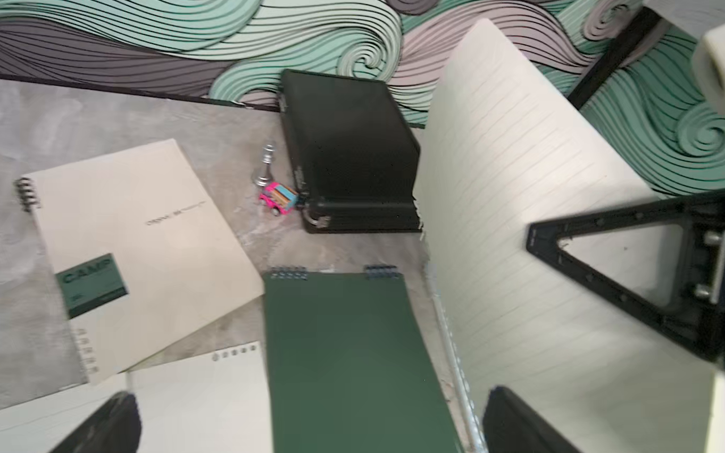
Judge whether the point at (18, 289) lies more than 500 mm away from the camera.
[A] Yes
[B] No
[B] No
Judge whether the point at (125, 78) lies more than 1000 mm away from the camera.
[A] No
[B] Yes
[A] No
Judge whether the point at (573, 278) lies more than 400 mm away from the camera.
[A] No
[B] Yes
[A] No
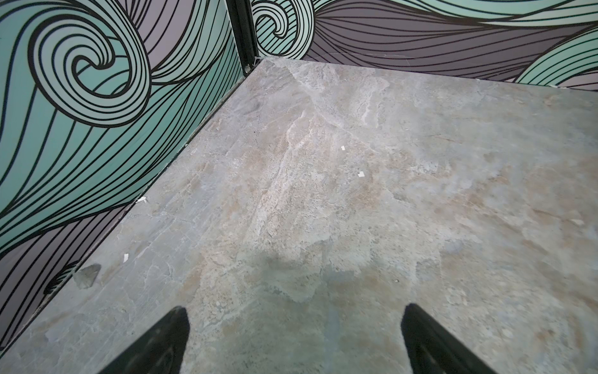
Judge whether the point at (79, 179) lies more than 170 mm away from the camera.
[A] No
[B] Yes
[B] Yes
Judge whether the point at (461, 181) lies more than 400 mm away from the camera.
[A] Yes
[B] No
[B] No
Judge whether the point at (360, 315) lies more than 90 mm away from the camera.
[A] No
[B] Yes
[B] Yes
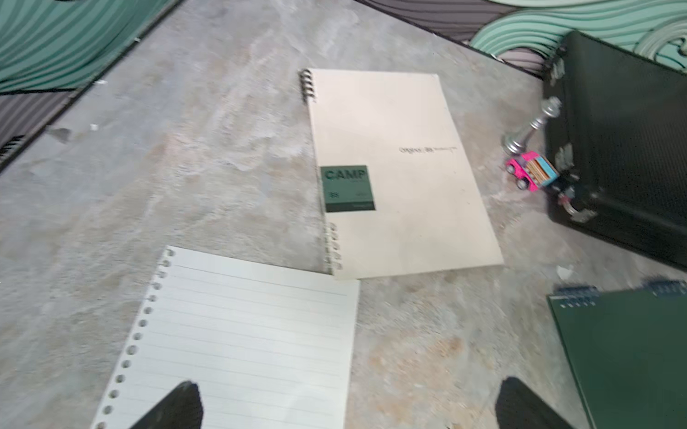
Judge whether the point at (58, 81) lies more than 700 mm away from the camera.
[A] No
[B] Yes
[A] No
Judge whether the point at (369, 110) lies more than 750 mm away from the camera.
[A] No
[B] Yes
[A] No
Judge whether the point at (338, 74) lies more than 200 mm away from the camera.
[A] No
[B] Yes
[B] Yes
